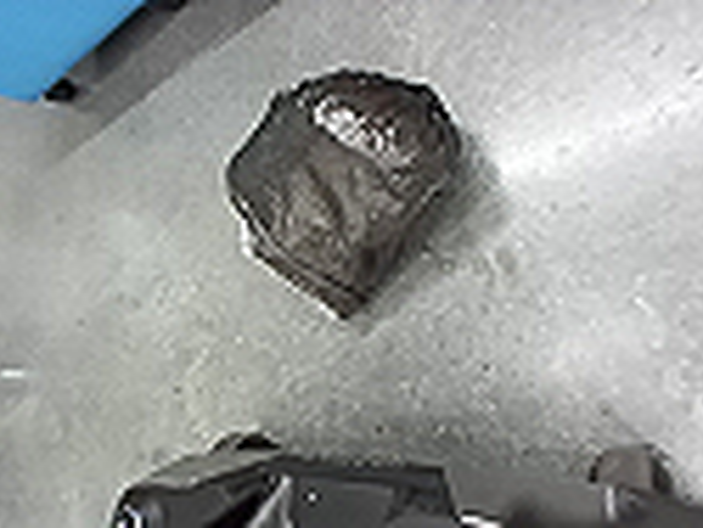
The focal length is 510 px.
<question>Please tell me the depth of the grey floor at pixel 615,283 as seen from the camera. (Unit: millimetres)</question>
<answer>I'd say 630 millimetres.</answer>
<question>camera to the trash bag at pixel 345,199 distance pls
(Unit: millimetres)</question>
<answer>669 millimetres.</answer>
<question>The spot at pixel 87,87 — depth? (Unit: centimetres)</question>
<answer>Around 141.5 centimetres.</answer>
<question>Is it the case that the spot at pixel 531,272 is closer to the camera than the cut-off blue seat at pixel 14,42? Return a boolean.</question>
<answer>true</answer>
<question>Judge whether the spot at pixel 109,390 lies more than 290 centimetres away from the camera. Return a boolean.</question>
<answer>false</answer>
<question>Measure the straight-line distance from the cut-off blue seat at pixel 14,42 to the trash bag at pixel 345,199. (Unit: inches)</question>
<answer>About 37.3 inches, straight-line.</answer>
